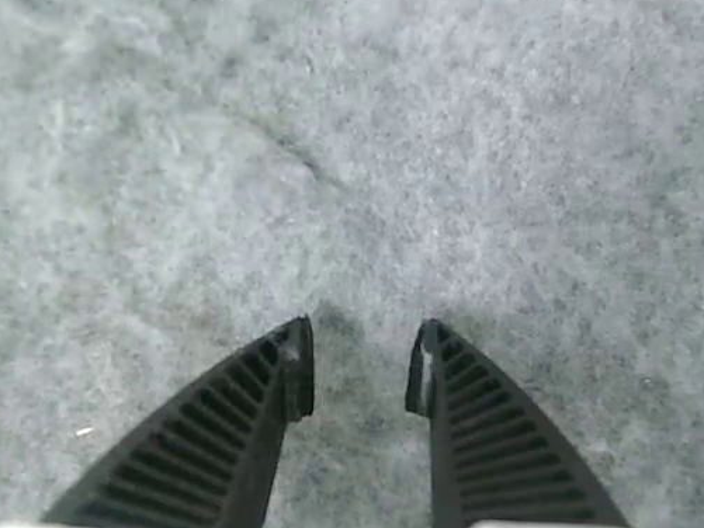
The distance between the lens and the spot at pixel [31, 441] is 5 inches.
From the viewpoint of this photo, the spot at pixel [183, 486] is 3 inches away.
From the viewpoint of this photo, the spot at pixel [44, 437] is 5 inches away.
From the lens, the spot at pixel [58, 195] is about 5 inches away.
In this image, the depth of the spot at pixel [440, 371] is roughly 4 inches.
